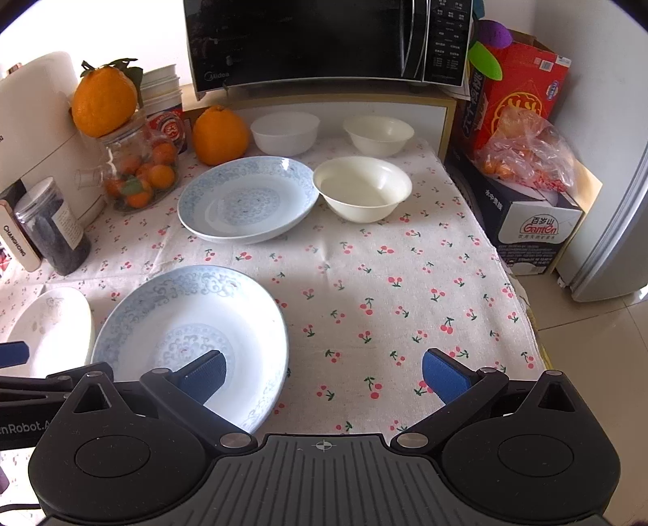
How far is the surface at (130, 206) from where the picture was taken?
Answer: Roughly 368 millimetres from the viewpoint.
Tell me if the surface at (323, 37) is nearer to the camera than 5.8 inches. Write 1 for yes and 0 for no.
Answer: 0
